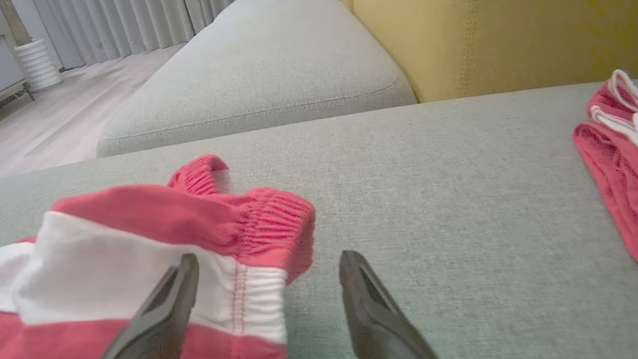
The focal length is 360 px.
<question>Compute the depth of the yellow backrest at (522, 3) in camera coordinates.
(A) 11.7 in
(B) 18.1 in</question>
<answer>B</answer>
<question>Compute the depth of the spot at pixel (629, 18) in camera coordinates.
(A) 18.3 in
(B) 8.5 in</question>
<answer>A</answer>
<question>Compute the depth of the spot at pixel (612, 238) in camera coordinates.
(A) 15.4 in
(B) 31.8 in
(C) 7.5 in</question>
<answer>C</answer>
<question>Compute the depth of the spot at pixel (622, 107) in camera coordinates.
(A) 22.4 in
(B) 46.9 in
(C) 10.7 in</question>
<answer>C</answer>
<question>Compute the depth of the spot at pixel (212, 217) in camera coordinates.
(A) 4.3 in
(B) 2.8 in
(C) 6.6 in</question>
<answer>A</answer>
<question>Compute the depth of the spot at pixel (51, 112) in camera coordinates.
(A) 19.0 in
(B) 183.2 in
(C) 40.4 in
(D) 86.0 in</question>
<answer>D</answer>
